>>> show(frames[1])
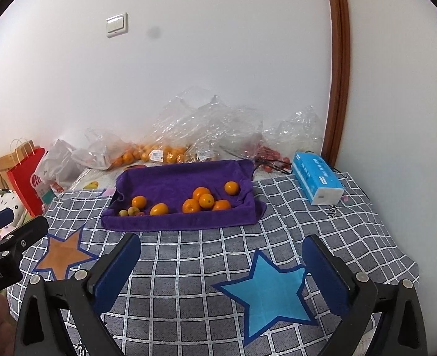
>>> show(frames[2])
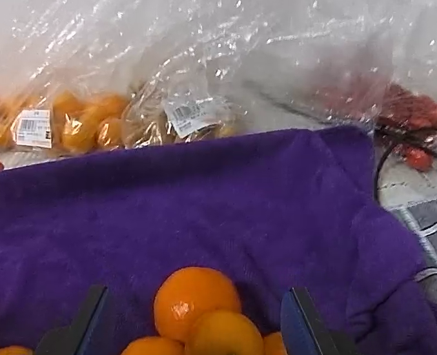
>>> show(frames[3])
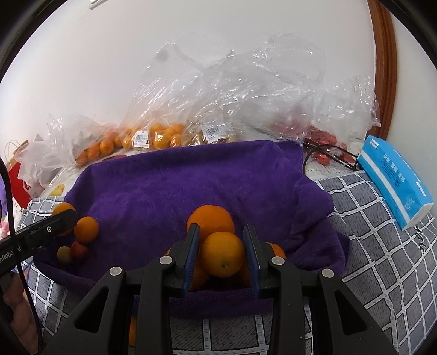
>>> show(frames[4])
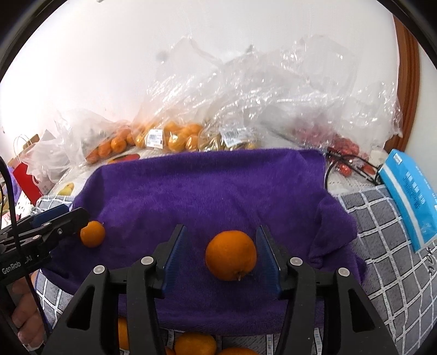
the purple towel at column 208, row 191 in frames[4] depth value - 21.8 cm
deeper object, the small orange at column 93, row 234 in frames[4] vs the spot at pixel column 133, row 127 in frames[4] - the spot at pixel column 133, row 127 in frames[4]
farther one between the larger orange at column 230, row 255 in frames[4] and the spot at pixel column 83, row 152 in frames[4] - the spot at pixel column 83, row 152 in frames[4]
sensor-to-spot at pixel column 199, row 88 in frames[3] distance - 29.5 cm
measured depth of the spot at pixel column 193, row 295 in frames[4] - 12.3 cm
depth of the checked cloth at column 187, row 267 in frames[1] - 30.4 cm
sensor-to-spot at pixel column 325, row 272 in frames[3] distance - 6.3 cm
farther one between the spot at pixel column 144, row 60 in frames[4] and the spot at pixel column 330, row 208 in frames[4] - the spot at pixel column 144, row 60 in frames[4]
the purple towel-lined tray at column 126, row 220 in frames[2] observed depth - 27.5 cm
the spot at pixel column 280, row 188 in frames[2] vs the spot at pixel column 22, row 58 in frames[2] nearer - the spot at pixel column 280, row 188 in frames[2]
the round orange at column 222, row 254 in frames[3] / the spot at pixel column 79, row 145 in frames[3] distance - 37.6 cm
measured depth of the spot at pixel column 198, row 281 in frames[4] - 13.4 cm
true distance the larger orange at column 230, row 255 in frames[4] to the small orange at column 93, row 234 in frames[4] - 16.2 cm
